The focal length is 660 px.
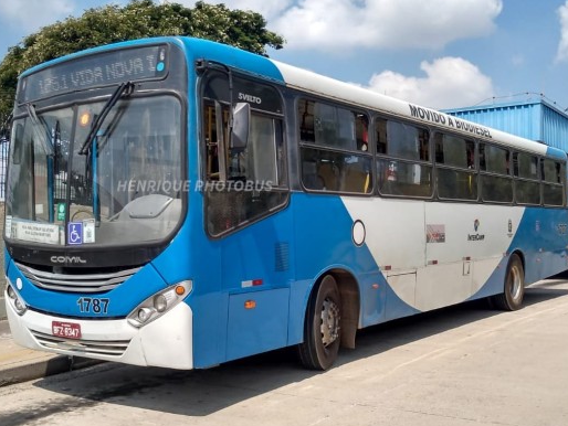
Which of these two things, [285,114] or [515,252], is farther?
[515,252]

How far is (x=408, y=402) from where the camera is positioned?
6374 mm

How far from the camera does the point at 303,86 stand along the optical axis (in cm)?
728

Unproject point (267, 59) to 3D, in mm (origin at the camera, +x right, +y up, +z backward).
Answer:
(-168, 1609, -6933)

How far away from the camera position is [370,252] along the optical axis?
8.24 metres

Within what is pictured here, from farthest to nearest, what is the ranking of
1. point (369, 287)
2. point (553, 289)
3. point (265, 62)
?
point (553, 289)
point (369, 287)
point (265, 62)

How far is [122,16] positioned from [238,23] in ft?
16.4

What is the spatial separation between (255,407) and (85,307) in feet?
5.97

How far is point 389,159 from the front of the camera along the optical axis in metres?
8.82

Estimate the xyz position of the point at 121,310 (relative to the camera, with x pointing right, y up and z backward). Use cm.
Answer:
(-139, -83, -561)

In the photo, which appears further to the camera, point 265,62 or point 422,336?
point 422,336

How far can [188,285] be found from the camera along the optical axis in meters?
5.50

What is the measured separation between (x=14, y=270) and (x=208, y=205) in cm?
218

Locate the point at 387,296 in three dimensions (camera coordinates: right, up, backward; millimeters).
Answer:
(1324, -1071, -8582)

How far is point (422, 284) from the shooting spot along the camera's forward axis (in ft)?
31.2

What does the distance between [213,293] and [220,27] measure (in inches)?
645

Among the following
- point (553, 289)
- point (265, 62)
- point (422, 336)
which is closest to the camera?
point (265, 62)

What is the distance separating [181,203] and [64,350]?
1.79m

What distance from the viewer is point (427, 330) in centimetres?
1073

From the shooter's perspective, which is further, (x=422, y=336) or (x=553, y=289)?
(x=553, y=289)

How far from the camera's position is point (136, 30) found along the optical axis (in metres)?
17.4

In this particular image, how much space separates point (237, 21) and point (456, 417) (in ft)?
59.0

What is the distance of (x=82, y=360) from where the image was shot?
7841mm
